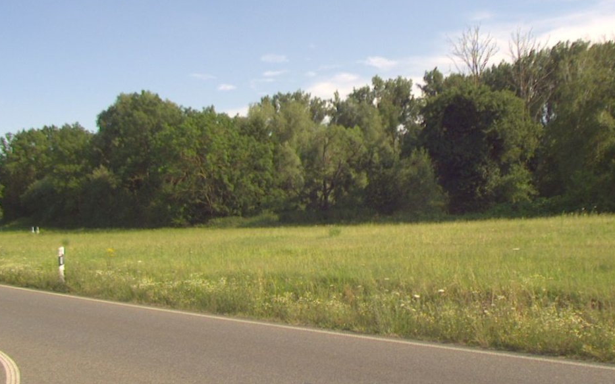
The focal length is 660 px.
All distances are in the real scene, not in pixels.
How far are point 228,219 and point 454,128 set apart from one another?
94.2ft

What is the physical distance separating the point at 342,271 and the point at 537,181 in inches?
2062

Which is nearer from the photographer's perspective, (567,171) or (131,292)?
(131,292)

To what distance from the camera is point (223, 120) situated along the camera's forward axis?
76.7m

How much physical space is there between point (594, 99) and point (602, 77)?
1764 mm

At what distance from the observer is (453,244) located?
1753cm

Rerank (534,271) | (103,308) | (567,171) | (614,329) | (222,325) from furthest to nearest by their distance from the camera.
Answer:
(567,171), (103,308), (534,271), (222,325), (614,329)

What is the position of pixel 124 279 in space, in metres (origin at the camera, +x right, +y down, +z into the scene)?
(-4.00, 1.86, 14.33)

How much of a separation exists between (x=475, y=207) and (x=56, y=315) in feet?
169

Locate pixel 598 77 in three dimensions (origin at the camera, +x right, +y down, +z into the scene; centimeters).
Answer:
(2287, -874, 5162)

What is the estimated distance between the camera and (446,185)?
60303mm

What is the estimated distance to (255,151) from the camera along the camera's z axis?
79329 millimetres

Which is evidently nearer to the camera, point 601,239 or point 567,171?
point 601,239

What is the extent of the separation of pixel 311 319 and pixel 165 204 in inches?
2722

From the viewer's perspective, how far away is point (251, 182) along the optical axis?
77.6m

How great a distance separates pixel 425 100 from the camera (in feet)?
194

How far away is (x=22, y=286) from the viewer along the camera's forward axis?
58.3 ft

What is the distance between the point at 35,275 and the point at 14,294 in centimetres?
166

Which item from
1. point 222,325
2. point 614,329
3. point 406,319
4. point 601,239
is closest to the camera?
point 614,329

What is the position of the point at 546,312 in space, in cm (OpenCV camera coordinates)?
(336, 165, 908)

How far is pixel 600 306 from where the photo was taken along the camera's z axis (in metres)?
9.05

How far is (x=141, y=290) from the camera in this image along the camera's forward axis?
1374 cm

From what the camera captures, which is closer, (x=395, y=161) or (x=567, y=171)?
(x=567, y=171)
